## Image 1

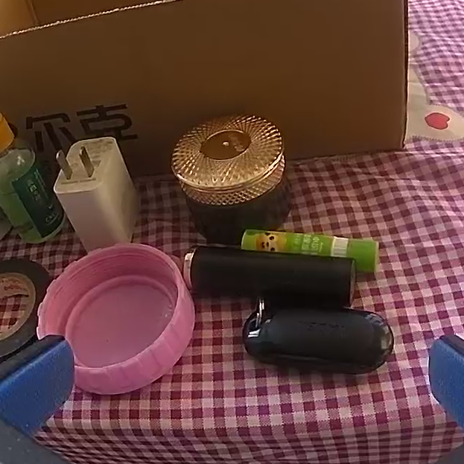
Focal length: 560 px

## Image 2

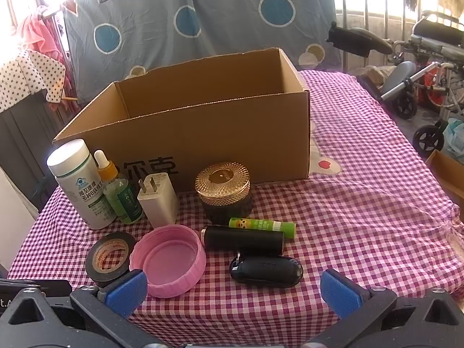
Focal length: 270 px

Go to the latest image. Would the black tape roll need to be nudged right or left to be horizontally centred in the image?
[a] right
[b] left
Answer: a
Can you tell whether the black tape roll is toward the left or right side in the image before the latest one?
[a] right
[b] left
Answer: b
